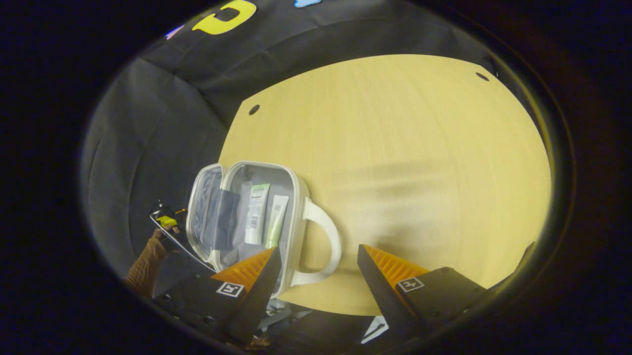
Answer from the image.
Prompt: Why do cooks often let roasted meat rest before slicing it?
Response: Resting helps the meat hold on to more of its juices when it is cut.

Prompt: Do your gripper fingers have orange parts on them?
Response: Yes, both of your gripper fingers have orange parts.

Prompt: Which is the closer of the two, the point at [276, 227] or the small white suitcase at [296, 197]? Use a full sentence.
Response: Comparing the point at [276, 227] and the small white suitcase at [296, 197], the smaller distance from the camera belongs to the small white suitcase.

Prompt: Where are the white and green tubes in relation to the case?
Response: Inside the open case.

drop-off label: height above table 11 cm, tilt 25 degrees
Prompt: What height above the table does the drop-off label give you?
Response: 11 cm.

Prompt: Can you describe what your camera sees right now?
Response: A light wood table fills much of the round, wide-angle view, with dark fabric behind it. An open white case with a handle sits on the left of the table and holds some tubes. Two black and orange gripper fingers reach in from the bottom, and part of a person's arm shows at the lower left.

